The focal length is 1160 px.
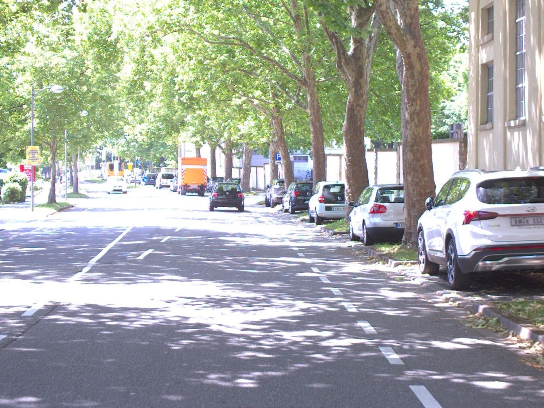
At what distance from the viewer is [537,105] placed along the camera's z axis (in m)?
26.9

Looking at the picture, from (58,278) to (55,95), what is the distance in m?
41.3

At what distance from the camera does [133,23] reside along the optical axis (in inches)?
1692

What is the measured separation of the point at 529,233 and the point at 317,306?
332 cm

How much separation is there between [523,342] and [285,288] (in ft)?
18.2

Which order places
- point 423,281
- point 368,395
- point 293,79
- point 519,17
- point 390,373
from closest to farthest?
point 368,395
point 390,373
point 423,281
point 519,17
point 293,79

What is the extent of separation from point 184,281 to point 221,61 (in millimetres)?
32366

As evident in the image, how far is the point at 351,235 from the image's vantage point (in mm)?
31361

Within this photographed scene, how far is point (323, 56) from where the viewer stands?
50525mm

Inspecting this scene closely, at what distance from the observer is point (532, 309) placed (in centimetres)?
1287

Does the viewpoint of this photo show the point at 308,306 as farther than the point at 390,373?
Yes

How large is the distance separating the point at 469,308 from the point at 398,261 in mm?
7322

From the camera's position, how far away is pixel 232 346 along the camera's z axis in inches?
416

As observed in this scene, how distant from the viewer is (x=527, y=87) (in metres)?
29.2

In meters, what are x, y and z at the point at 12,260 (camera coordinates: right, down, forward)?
(-4.75, 1.02, 21.33)

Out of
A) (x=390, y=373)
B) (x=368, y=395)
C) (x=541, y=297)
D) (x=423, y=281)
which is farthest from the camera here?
(x=423, y=281)

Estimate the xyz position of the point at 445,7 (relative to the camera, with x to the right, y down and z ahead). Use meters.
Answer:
(5.62, -6.29, 37.65)

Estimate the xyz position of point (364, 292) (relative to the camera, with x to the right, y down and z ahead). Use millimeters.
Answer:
(1277, 1207, 16077)

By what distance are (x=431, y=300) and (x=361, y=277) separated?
3.46 m

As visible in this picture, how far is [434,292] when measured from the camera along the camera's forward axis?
1641 cm

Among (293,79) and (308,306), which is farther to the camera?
(293,79)

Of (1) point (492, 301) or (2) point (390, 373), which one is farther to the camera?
(1) point (492, 301)

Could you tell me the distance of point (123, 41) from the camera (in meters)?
46.7
